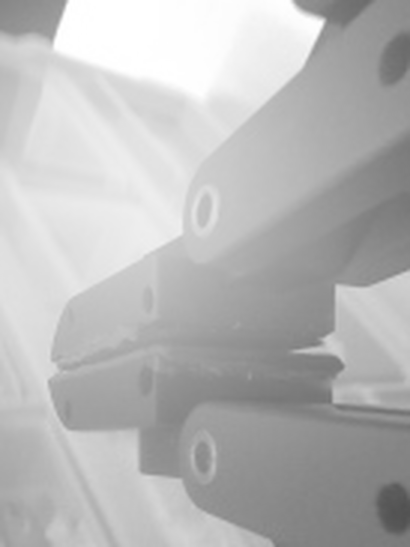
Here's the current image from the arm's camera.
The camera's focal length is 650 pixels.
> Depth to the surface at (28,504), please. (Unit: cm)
13.5 centimetres.
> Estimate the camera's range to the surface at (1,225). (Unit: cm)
22.0 centimetres.
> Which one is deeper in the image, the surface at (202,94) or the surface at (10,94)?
The surface at (202,94).
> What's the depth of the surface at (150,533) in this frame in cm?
13.9 centimetres.
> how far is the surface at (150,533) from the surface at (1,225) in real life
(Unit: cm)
12.3 centimetres.
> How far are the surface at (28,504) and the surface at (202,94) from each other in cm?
36.9 centimetres.
